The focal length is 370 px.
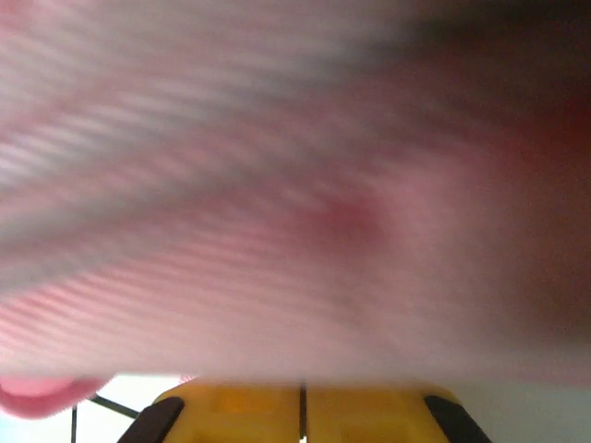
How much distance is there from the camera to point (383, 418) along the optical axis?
5.7 cm

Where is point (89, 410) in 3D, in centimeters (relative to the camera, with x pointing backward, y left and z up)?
(-15.6, 8.9, -8.0)

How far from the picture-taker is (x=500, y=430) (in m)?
0.08

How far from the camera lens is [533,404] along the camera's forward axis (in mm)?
75

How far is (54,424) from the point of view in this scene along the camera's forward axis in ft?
0.56

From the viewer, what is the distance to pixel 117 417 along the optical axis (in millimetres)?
146

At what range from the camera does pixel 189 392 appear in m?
0.07

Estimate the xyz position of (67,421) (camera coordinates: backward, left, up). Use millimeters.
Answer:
(-164, 103, -89)

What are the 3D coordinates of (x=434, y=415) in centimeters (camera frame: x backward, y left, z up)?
(-5.7, -2.2, -3.0)

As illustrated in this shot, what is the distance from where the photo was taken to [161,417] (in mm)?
58

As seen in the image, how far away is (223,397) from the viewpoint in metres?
0.07

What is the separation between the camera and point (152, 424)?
56mm
